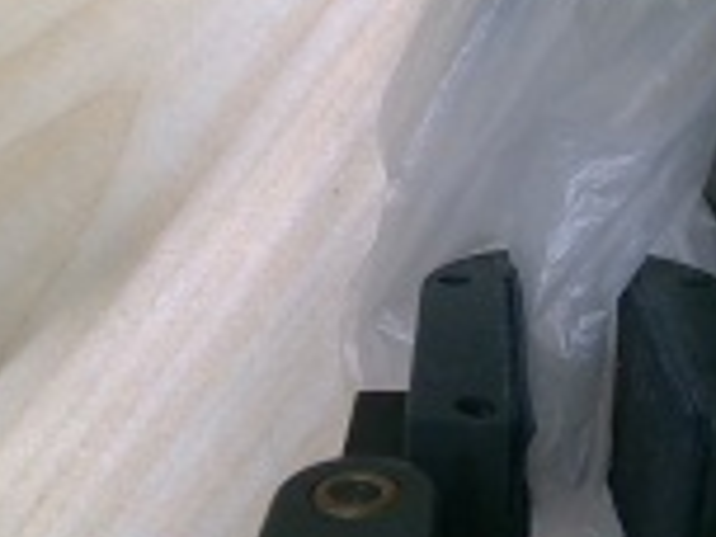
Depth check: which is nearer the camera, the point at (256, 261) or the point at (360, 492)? the point at (360, 492)
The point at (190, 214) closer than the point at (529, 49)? nope
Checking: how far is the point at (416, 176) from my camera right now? approximately 5.0 inches
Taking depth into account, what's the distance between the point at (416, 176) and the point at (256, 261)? approximately 1.0 inches
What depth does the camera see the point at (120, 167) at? approximately 5.8 inches
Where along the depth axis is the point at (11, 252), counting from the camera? approximately 5.8 inches
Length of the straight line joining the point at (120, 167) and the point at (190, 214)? approximately 0.5 inches
